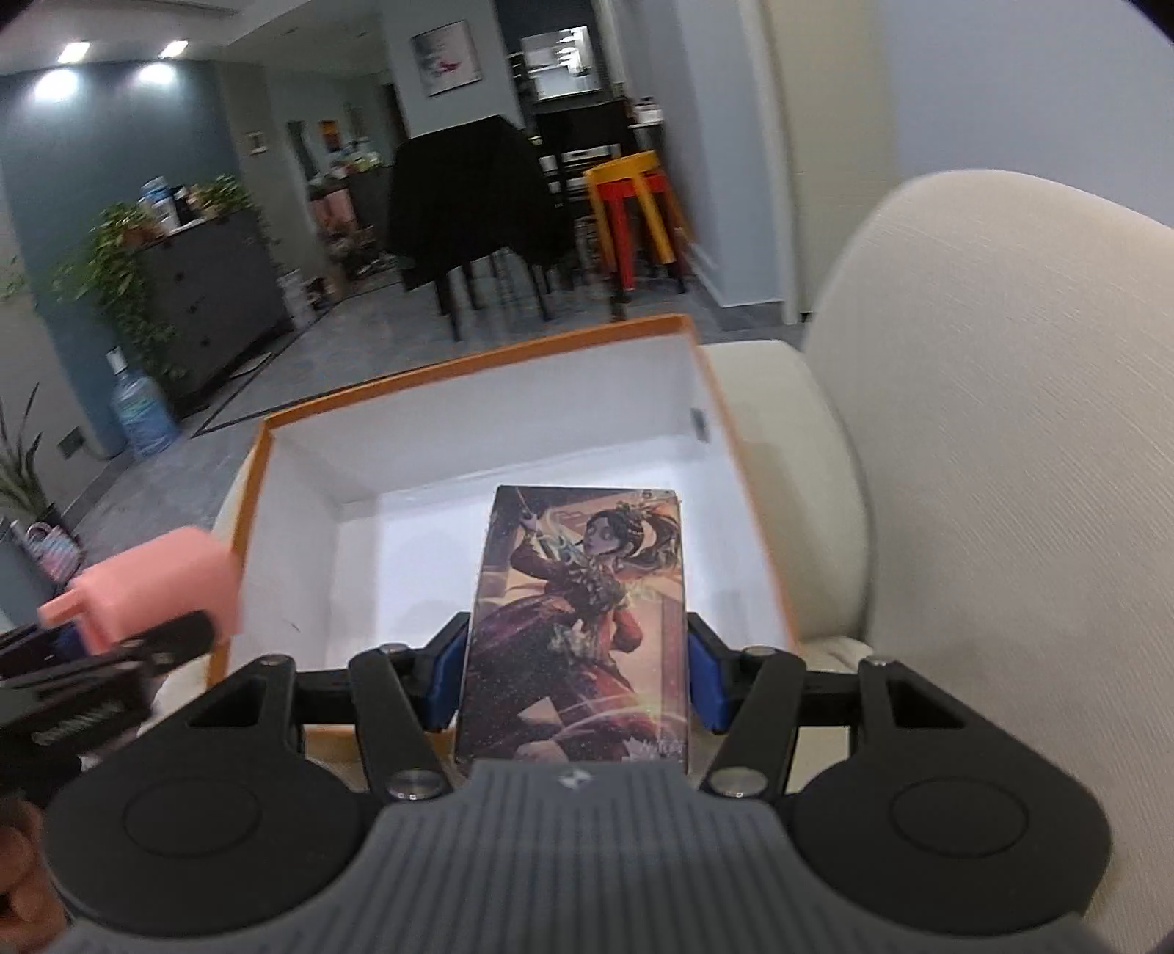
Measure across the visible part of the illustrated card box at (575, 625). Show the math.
True size ≈ 4.6 cm
Edge pixels: (471, 627), (685, 624)
Size in pixels = sqrt((685 - 471)^2 + (627 - 624)^2) = 214 px
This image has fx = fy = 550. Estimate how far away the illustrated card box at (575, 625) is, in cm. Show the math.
Depth = focal length * true size / size in pixels = 550 * 4.6 / 214 = 11.8 cm
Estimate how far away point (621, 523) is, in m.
0.129
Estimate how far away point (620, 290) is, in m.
2.148
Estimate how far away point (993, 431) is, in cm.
22.0
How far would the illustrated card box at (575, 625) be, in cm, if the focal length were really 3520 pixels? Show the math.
Depth = focal length * true size / size in pixels = 3520 * 4.6 / 214 = 75.7 cm
